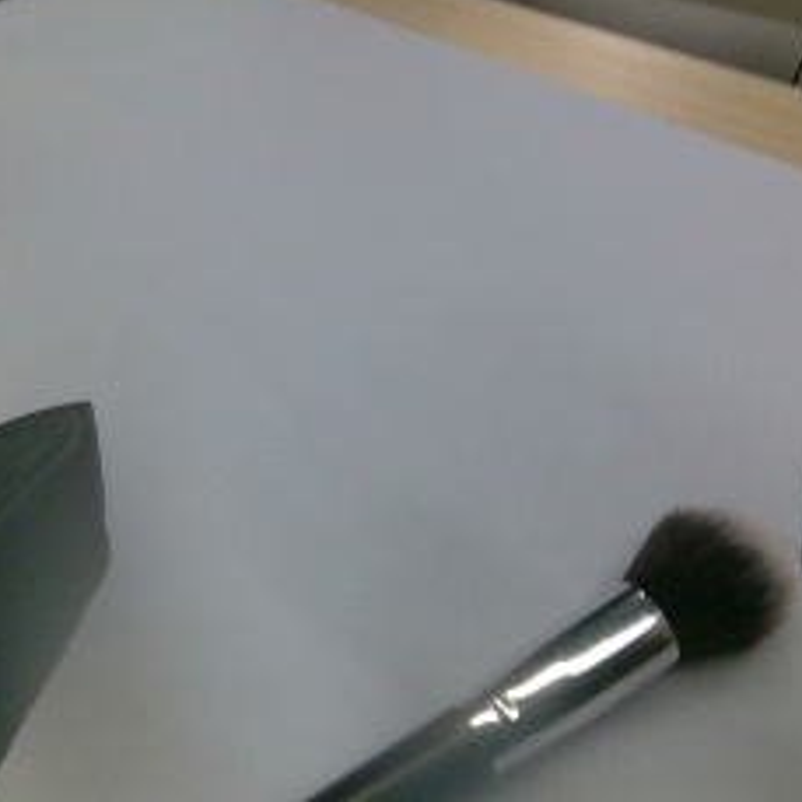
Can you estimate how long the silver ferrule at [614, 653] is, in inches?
2.0 in
